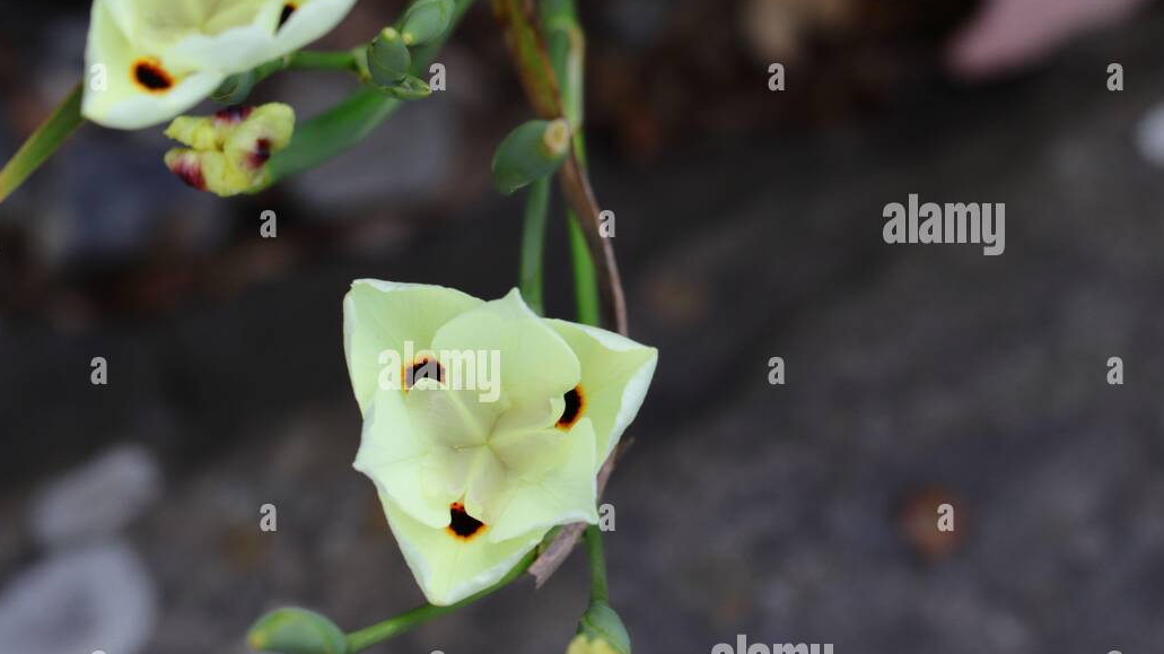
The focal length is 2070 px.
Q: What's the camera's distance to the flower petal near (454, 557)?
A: 32.4 cm.
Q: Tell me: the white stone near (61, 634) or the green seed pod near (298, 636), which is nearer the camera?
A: The green seed pod.
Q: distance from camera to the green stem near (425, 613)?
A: 34.3 cm.
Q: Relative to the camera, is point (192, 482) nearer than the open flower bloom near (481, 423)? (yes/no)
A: No.
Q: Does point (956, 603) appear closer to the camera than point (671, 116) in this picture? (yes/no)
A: Yes.
